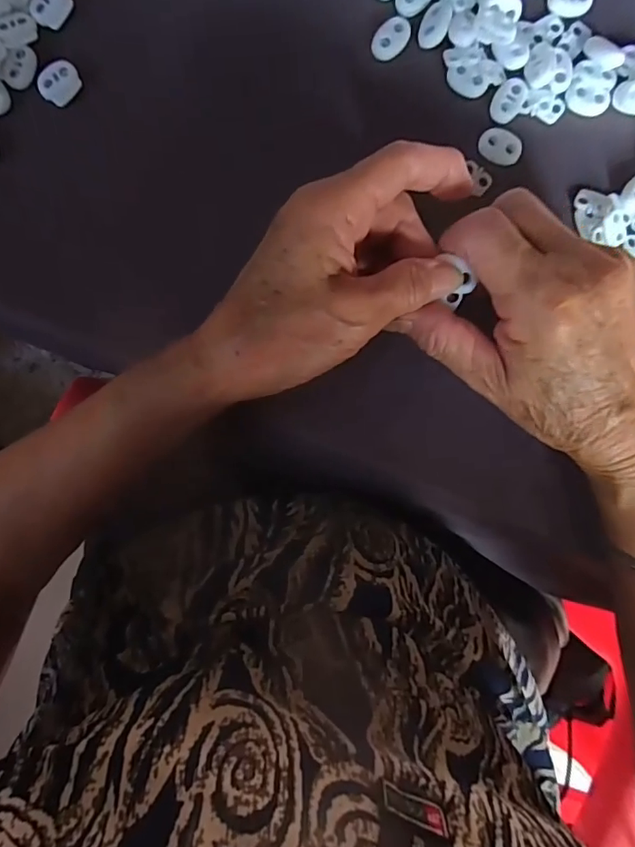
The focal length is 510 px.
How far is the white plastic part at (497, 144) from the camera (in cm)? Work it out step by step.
Edges: (477, 147), (522, 147)
Real span ≈ 2.4 cm
Span in the image = 522 - 477 = 45 px
Distance from the camera = focal length * real span / span in the image = 510 * 2.4 / 45 = 27.2 cm
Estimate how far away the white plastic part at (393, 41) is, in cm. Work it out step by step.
Edges: (405, 18), (376, 59)
Real span ≈ 2.6 cm
Span in the image = sqrt((405 - 376)^2 + (59 - 18)^2) = 50 px
Distance from the camera = focal length * real span / span in the image = 510 * 2.6 / 50 = 26.5 cm
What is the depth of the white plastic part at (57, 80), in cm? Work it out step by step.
Edges: (44, 98), (75, 67)
Real span ≈ 2.4 cm
Span in the image = sqrt((75 - 44)^2 + (98 - 67)^2) = 44 px
Distance from the camera = focal length * real span / span in the image = 510 * 2.4 / 44 = 27.8 cm
